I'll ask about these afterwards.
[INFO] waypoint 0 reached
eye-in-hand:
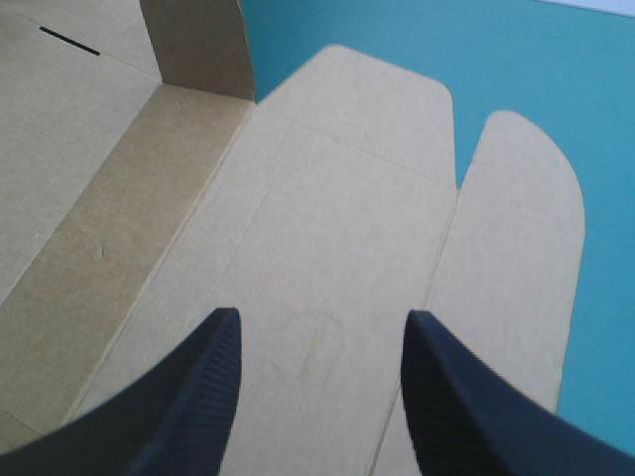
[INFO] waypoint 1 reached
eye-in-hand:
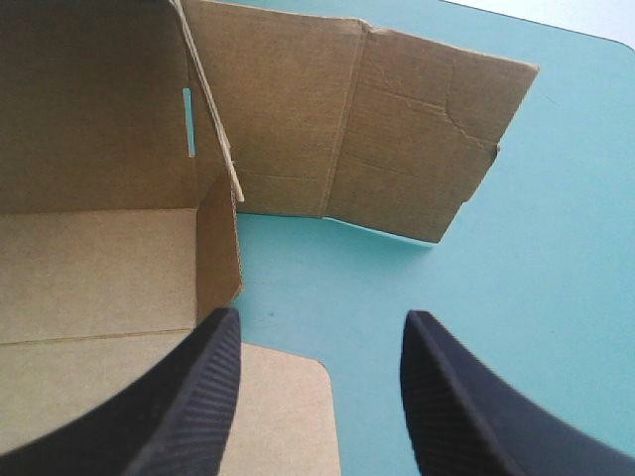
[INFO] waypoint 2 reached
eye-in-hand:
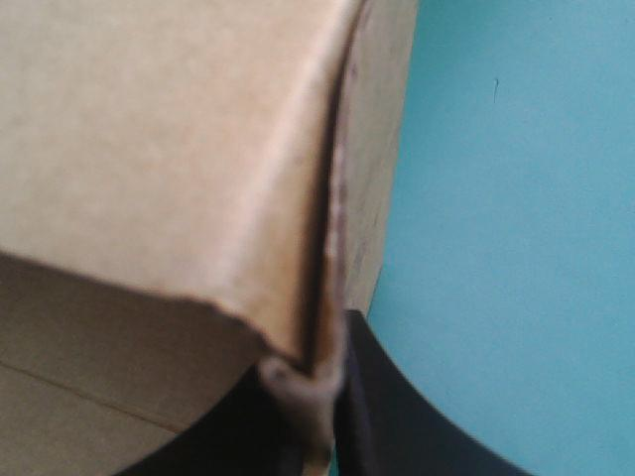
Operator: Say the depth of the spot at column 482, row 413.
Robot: The depth is 21.1 cm.
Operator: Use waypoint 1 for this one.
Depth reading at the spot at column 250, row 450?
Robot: It's 33.0 cm away.
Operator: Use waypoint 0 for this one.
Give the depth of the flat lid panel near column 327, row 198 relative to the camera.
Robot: The camera is 38.8 cm from the flat lid panel near column 327, row 198.
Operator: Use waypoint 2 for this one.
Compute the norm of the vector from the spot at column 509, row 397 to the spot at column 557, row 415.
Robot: Roughly 2.0 cm in a straight line.
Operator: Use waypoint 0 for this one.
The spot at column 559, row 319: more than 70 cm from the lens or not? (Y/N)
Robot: N
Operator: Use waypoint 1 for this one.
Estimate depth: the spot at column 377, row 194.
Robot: Somewhere near 38.5 cm.
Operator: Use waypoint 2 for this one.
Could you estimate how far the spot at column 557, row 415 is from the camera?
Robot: Roughly 20.9 cm.
